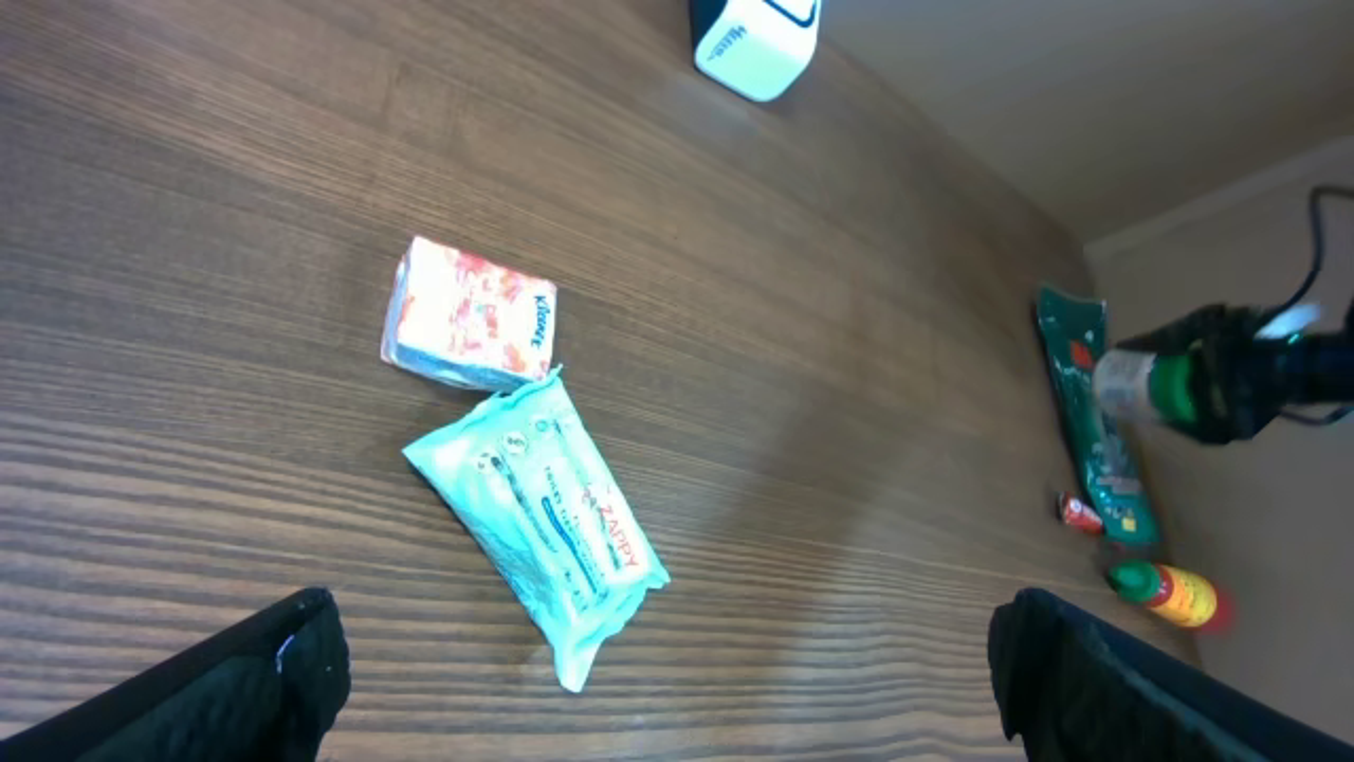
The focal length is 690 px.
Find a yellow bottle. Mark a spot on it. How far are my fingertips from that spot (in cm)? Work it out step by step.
Where the fingertips would meet: pixel (672, 625), depth ≈ 9.5 cm
Yellow bottle: pixel (1164, 593), depth ≈ 65.5 cm
Forward = object depth − fingertip depth = 65.5 − 9.5 = 56.0 cm
Right of the fingertips ≈ 46.9 cm
Down from the fingertips ≈ 17.0 cm
Total distance = √(forward² + right² + down²) = √(56.0² + 46.9² + 17.0²) = 75.0 cm
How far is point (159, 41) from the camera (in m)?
0.286
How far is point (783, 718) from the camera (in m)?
0.378
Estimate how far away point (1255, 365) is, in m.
0.544
